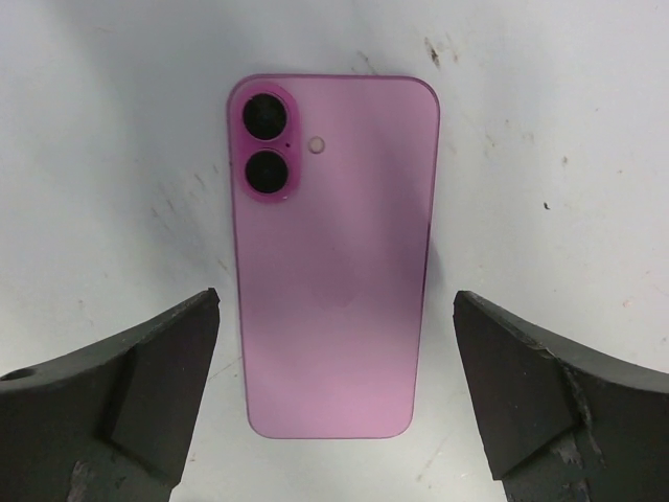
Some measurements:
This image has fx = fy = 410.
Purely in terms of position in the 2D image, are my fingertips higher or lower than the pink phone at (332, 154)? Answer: The fingertips are lower in the 2D image.
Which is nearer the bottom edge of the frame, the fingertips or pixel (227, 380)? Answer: Pixel (227, 380) is nearer the bottom of the frame than the fingertips.
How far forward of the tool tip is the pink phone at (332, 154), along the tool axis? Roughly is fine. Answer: That'd be 4 cm.
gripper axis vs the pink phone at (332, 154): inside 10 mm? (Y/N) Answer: N.
